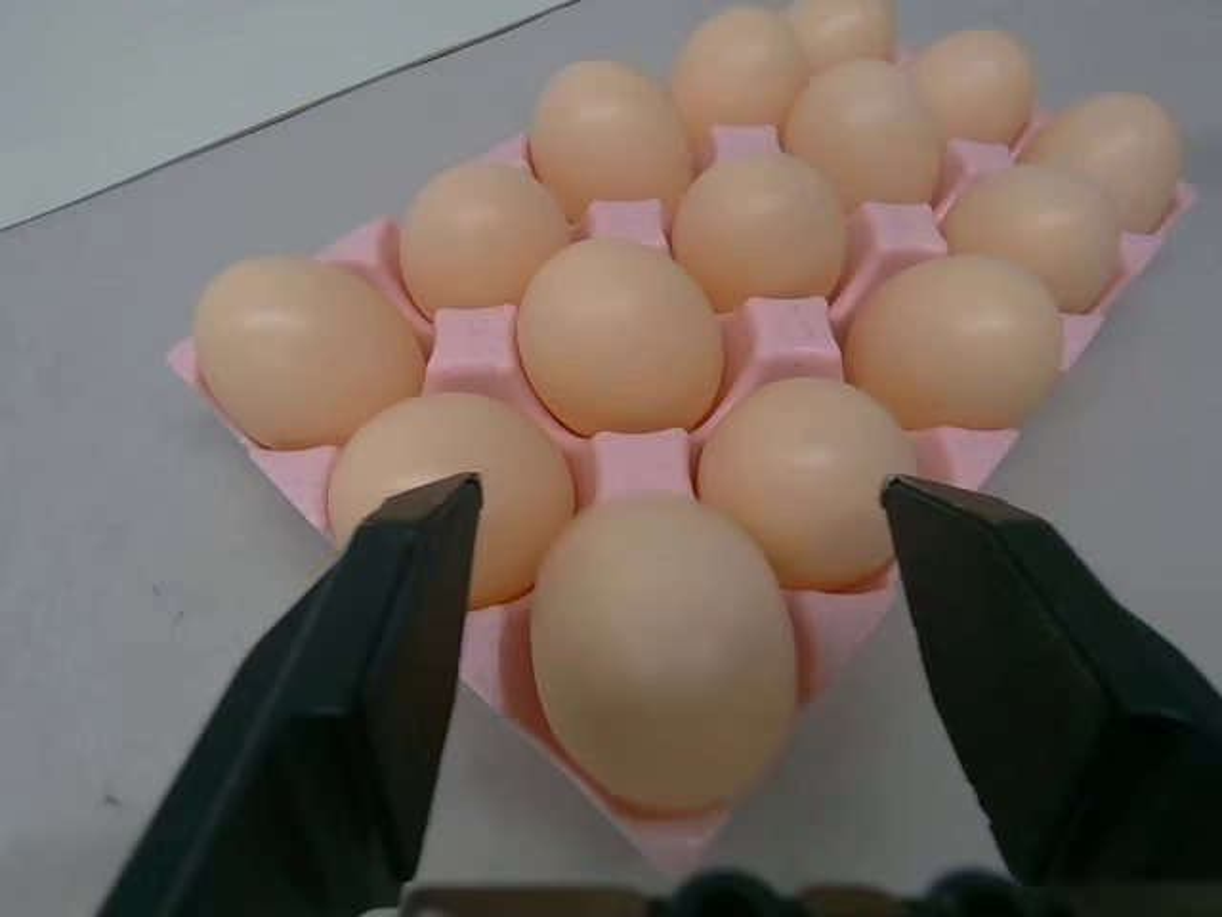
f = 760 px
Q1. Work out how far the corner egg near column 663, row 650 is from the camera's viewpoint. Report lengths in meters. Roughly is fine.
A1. It's about 0.10 m away.

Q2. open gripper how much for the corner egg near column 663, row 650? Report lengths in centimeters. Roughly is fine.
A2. Just about 4 cm.

